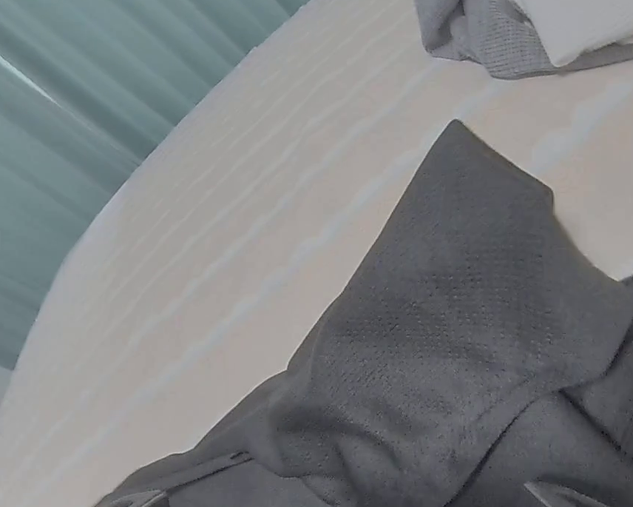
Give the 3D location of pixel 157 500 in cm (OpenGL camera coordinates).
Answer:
(-4.1, -6.1, -8.1)

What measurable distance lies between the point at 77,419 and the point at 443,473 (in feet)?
1.356

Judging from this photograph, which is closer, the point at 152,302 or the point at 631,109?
the point at 631,109

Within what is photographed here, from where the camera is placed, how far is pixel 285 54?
67.2 cm

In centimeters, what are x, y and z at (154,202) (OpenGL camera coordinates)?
(-28.4, 9.3, -64.9)

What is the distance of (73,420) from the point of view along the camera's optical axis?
367 mm

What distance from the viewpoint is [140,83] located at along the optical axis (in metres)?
1.260

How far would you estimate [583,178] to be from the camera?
14.6 centimetres

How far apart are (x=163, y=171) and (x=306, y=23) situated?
424mm

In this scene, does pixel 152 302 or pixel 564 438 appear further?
pixel 152 302

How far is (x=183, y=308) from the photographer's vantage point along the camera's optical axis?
321 mm

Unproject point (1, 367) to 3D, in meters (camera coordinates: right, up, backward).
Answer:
(-1.961, -0.637, -1.899)

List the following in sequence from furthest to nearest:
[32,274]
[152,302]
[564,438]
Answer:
[32,274], [152,302], [564,438]

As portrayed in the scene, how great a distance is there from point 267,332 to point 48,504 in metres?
0.347

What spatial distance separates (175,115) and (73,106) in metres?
0.384

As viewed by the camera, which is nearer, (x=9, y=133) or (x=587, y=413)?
(x=587, y=413)

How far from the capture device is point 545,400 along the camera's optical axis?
0.100 m

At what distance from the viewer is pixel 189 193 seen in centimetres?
51.4

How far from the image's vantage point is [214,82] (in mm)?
1318

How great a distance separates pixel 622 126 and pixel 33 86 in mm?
1630

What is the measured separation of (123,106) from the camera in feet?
4.243

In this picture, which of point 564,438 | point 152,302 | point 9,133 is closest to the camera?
point 564,438

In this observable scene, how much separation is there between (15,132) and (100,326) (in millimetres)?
1281
